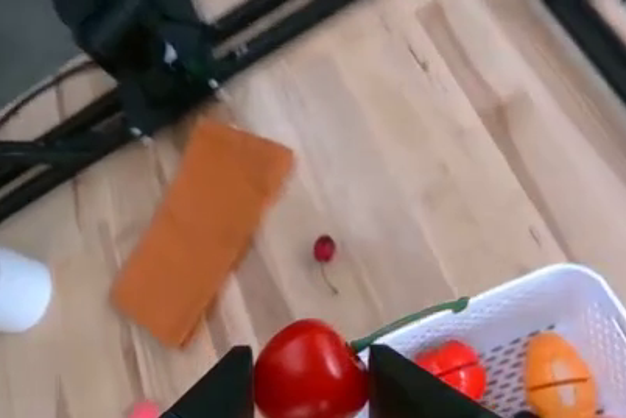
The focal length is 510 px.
Vertical direction in the photo, the red ball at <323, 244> to the red tomato at <312, 382>: down.
The gripper backs away from the red ball by moving to the left.
In terms of distance from the viewer, the red tomato at <312, 382> is, compared with the red ball, closer.
